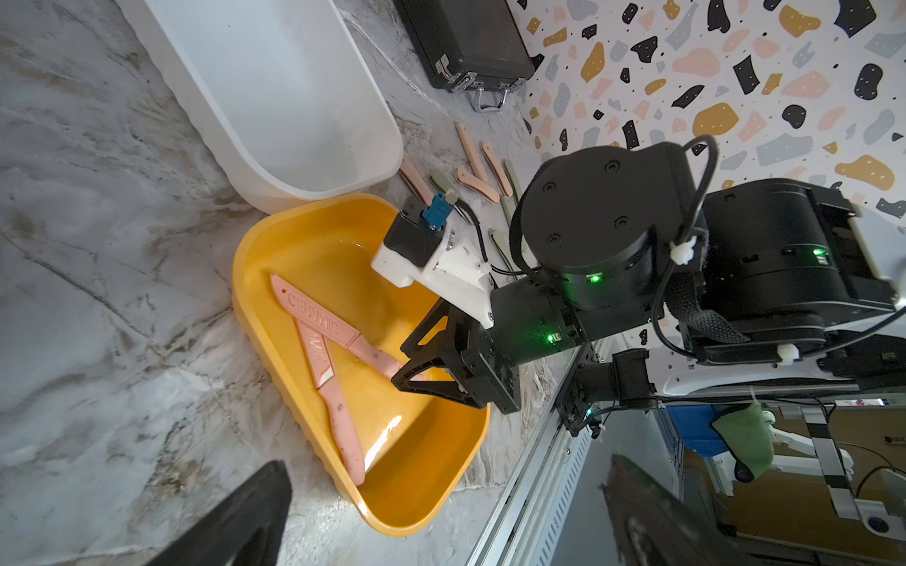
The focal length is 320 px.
Where's the yellow tray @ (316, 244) relative to the claw, left or right?

Left.

Which way should I jog the tool to line it up with the white tub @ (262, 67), left or right?

Left.

Looking at the wrist feed, should the fingers be moved up or down to point at the white tub?

Up.

Give the along-axis distance from the fingertip plane to the white tub. In cm, please.

Roughly 29.9 centimetres.

Quick check: fingertips to the yellow tray, along the approach axis, how far? In cm, please.

Roughly 22.1 centimetres.

